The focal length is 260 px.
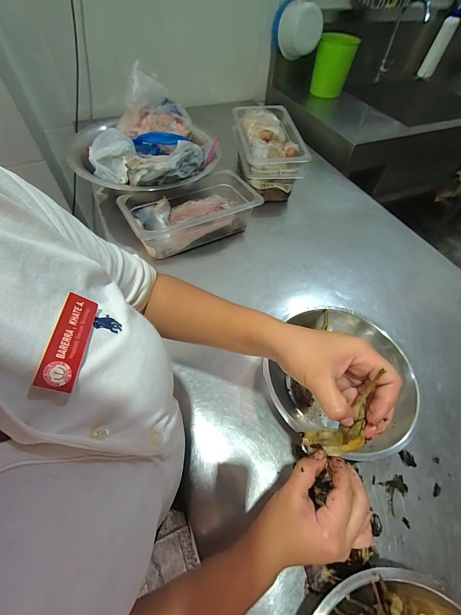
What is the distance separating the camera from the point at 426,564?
1.128 feet

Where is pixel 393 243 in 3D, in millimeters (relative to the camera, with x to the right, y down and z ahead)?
(437, -171, 706)

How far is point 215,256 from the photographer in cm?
66.6

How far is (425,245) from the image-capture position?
2.376ft

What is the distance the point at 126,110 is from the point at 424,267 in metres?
0.934

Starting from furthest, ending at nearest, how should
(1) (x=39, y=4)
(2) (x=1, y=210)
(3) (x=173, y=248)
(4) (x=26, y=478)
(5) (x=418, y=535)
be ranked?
(1) (x=39, y=4) → (3) (x=173, y=248) → (5) (x=418, y=535) → (2) (x=1, y=210) → (4) (x=26, y=478)

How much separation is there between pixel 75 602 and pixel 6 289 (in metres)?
0.173

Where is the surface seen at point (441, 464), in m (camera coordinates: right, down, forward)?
(0.331, 0.247, 0.414)

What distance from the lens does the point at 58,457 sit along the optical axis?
5.99 inches

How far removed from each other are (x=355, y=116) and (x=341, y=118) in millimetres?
65

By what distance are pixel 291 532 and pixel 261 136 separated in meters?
0.885

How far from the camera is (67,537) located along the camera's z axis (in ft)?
0.467

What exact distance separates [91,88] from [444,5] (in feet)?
6.256

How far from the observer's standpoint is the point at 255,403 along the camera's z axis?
452mm

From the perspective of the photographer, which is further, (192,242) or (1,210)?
(192,242)

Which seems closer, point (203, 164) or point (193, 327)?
point (193, 327)

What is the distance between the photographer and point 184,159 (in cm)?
64.3

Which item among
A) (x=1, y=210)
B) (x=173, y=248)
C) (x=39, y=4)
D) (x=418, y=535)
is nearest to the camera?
(x=1, y=210)

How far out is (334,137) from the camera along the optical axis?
95.5 cm

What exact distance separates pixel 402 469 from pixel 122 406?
443mm

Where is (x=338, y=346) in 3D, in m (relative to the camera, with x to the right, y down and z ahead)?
(0.093, 0.034, 0.228)

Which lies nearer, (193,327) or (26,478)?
(26,478)

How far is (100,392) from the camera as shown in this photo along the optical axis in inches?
7.05
